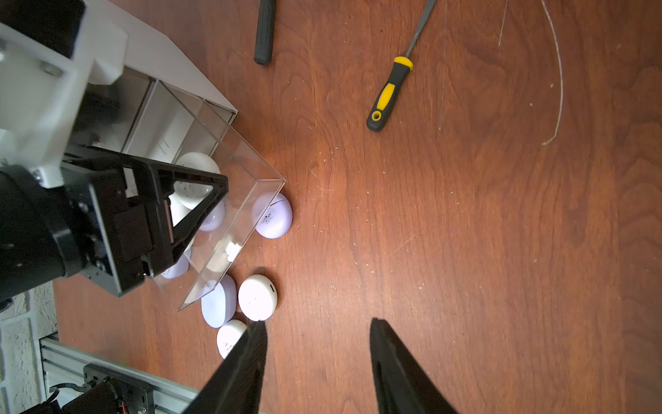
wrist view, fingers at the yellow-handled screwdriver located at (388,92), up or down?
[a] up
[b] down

[a]

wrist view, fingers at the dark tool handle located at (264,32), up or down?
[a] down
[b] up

[b]

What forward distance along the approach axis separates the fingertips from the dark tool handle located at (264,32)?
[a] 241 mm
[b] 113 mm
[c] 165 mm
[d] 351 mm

[a]

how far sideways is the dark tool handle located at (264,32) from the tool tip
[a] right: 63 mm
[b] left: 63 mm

[b]

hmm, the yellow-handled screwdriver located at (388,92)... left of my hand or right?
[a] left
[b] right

[b]

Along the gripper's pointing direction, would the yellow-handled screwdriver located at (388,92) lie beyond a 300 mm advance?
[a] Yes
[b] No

[b]

